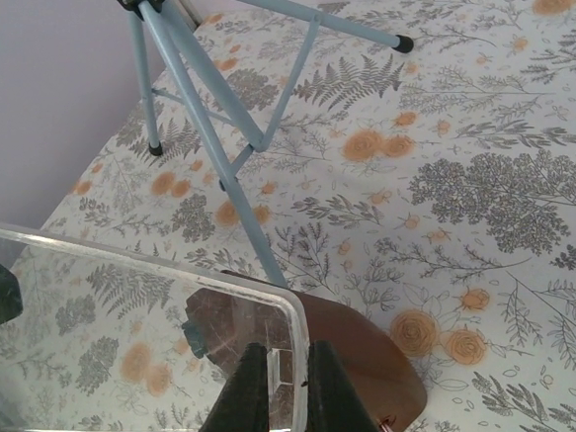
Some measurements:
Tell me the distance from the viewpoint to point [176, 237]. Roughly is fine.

I'd estimate 53 cm.

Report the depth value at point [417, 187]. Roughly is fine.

About 42 cm from the camera.

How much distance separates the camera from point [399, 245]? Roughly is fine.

I'd say 40 cm.

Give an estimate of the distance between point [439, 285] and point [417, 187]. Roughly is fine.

Approximately 11 cm.

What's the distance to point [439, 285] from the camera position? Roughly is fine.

About 36 cm from the camera.

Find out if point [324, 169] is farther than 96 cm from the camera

No.

